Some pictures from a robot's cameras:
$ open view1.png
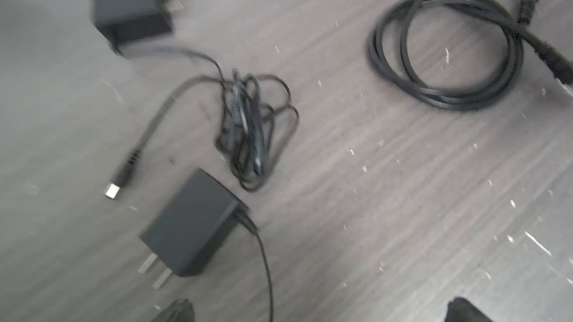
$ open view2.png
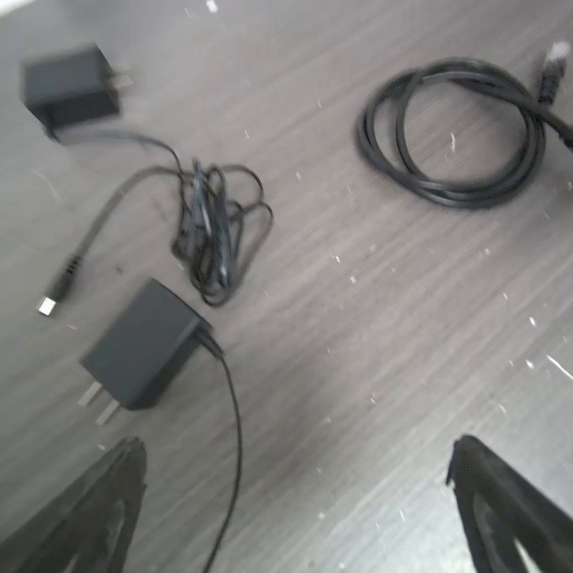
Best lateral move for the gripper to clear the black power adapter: right.
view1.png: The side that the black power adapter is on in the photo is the left.
